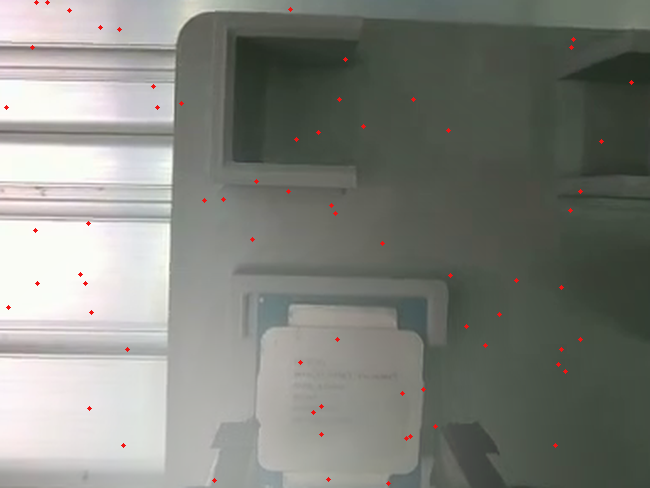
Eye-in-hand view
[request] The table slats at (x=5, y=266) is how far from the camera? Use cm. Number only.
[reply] 19.1
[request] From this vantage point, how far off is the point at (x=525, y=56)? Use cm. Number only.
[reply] 18.5
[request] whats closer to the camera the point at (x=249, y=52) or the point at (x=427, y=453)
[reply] point at (x=249, y=52)
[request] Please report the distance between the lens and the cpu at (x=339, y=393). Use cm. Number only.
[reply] 17.8
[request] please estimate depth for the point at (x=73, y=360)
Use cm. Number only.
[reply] 19.5
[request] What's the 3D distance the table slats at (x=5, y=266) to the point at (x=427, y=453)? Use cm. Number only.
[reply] 12.9
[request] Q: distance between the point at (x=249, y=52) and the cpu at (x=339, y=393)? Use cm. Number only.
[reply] 9.0
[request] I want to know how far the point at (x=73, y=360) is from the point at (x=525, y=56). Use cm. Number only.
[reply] 15.5
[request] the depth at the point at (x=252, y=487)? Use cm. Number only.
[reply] 13.7
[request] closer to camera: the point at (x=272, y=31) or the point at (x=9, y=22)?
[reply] point at (x=272, y=31)
